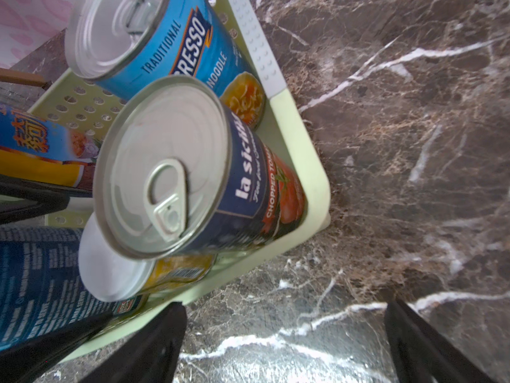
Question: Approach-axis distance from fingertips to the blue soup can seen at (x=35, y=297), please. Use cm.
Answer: 3.0 cm more.

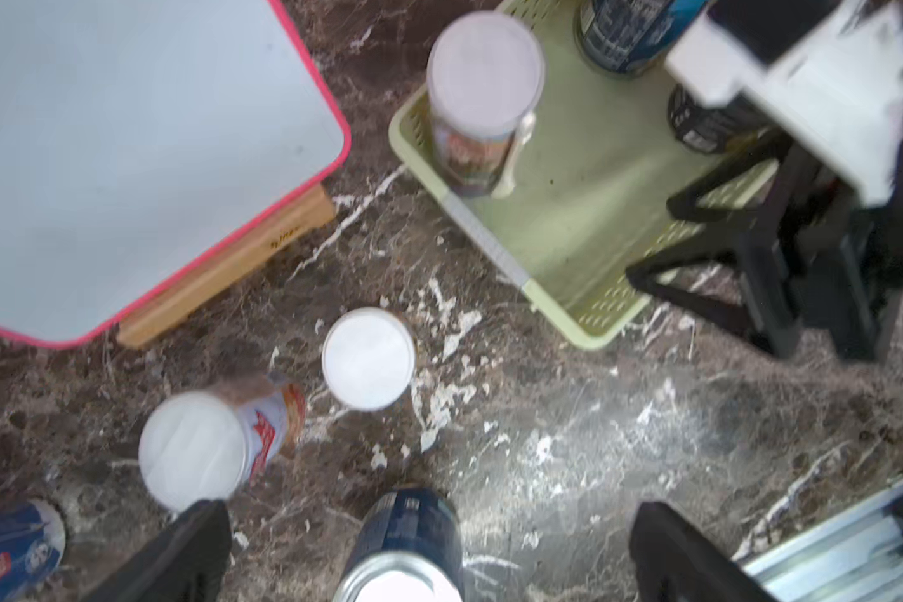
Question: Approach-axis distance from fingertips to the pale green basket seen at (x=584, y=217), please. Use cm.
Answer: 29.5 cm more.

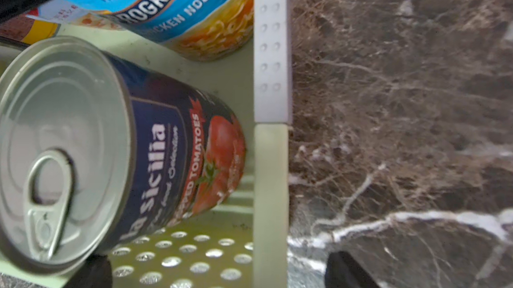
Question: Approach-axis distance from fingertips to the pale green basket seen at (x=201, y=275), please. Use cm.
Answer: 2.0 cm more.

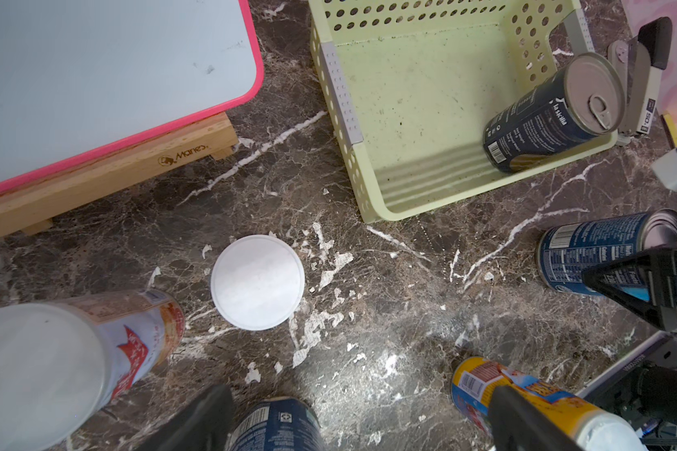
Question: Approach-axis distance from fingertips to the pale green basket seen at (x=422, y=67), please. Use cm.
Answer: 32.8 cm more.

